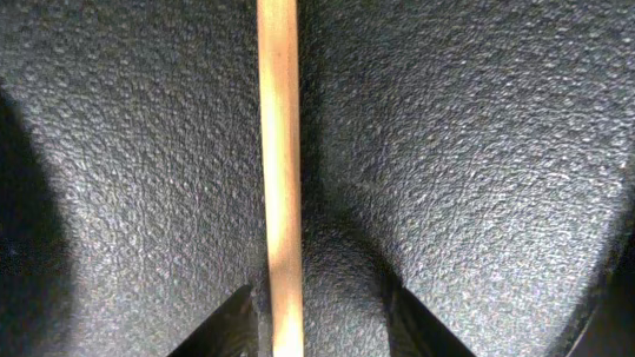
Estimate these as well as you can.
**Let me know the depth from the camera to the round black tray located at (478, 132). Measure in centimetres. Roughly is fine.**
8 cm.

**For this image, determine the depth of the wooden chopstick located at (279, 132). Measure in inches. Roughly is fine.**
3 in.

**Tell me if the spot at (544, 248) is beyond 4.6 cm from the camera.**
Yes.

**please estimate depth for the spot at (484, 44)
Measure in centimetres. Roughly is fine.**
8 cm.

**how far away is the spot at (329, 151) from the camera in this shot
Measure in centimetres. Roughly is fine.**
8 cm.

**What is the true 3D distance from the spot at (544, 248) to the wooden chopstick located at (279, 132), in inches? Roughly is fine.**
3 in.

